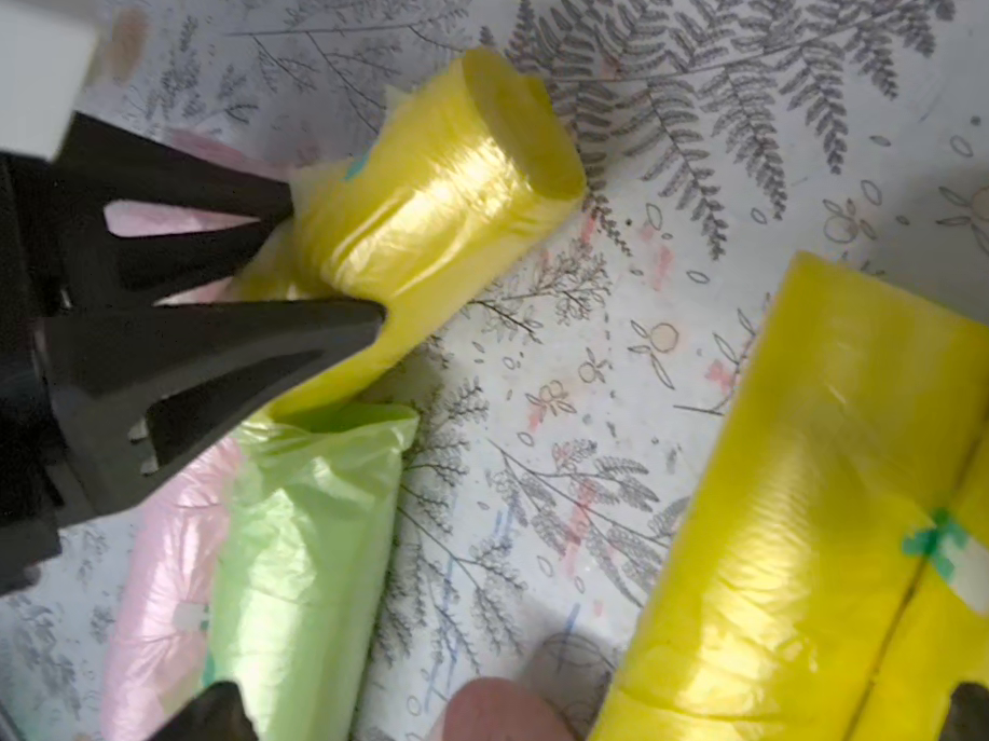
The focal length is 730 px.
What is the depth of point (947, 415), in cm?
13.5
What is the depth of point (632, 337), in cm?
21.4
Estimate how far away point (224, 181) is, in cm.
19.2
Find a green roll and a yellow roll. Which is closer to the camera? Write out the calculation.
Green roll: at (313, 490), depth: about 21.9 cm
Yellow roll: at (866, 386), depth: about 13.7 cm
Depths: 13.7 < 21.9
Closer: yellow roll
